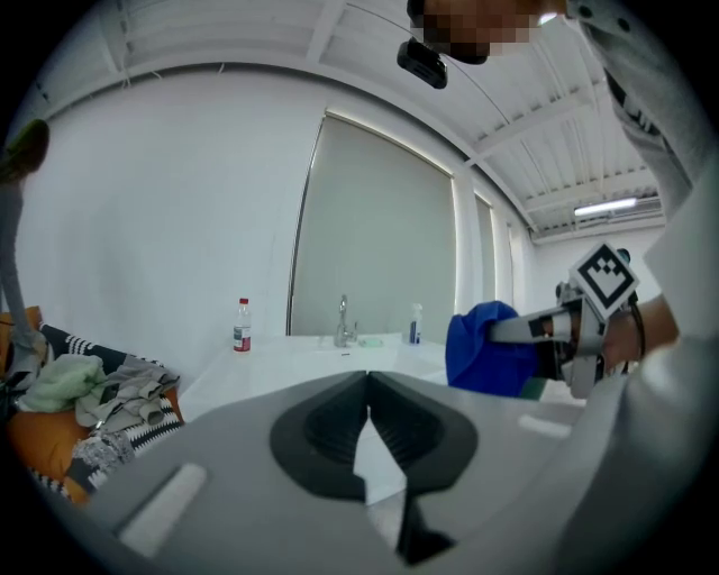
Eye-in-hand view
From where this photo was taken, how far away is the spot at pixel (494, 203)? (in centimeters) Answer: 213.4
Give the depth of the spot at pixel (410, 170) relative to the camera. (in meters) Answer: 1.398
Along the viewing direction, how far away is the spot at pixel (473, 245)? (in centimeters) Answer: 155.5
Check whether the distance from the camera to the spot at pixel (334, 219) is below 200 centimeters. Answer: Yep.
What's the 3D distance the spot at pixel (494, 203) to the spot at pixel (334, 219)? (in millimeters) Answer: 2656
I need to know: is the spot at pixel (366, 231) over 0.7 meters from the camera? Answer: Yep.
